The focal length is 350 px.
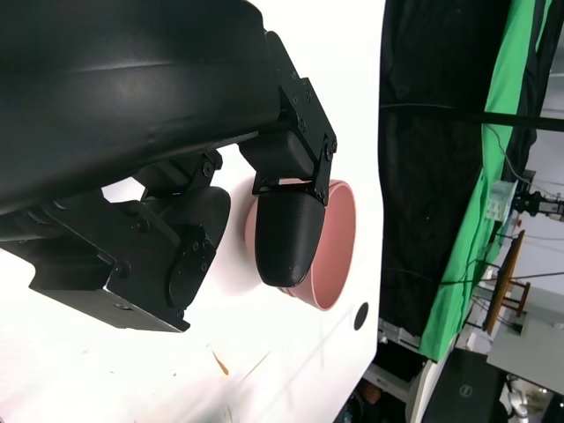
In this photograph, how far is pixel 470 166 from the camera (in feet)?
2.635

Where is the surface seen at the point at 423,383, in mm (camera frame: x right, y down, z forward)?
(487, 615, 1235)

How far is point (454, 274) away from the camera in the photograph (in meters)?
0.965

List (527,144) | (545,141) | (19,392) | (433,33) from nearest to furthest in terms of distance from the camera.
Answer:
1. (19,392)
2. (433,33)
3. (527,144)
4. (545,141)

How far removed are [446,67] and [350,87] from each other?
1.326ft

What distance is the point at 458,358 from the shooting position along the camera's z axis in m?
1.469

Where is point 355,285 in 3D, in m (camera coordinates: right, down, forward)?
(0.124, 0.133, 0.628)

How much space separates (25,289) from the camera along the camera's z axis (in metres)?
0.204

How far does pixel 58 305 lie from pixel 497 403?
63.66 inches

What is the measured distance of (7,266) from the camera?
194 millimetres

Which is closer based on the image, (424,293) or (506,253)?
(424,293)

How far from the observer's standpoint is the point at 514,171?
112.3 centimetres

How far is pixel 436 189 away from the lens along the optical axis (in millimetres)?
878

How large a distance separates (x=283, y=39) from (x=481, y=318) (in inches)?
53.81

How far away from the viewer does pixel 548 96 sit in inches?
54.59

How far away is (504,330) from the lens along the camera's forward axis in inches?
56.83

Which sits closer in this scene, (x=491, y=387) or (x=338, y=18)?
(x=338, y=18)

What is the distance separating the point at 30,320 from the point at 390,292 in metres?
1.060

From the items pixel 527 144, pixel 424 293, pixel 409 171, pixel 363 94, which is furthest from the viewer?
pixel 527 144

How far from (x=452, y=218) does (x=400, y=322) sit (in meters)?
0.447

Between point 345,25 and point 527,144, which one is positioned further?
point 527,144

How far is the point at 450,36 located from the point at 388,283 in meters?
0.718

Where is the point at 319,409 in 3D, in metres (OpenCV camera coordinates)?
(0.060, 0.366, 0.641)
